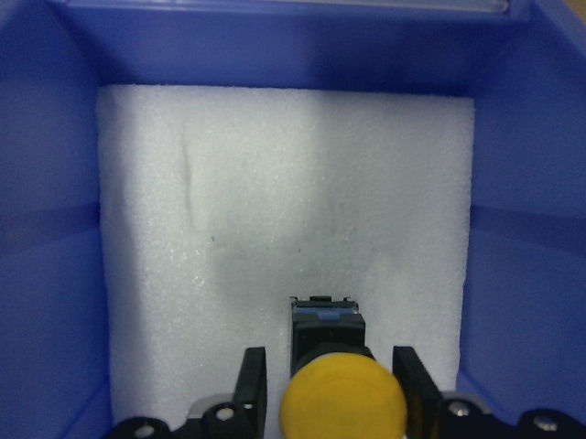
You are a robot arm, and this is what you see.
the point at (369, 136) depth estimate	204 millimeters
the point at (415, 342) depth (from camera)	212 millimeters
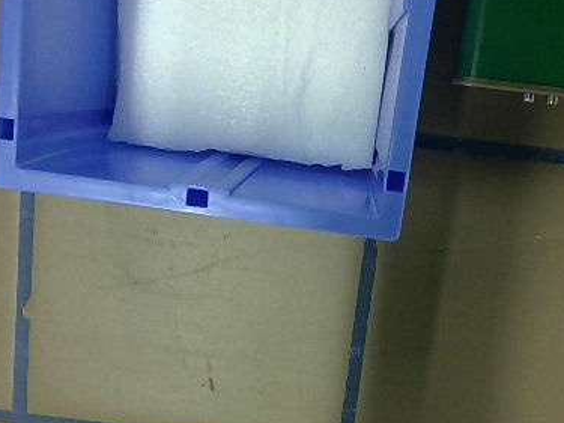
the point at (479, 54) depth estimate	380 millimeters
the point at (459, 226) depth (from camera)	469 millimeters
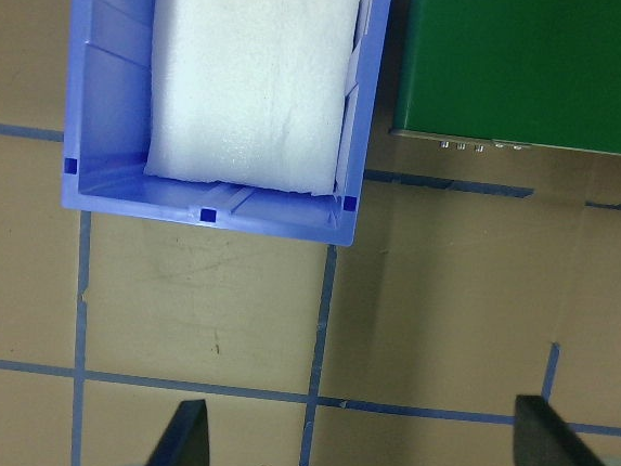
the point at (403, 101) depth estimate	391 millimeters
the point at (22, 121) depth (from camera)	463 millimeters
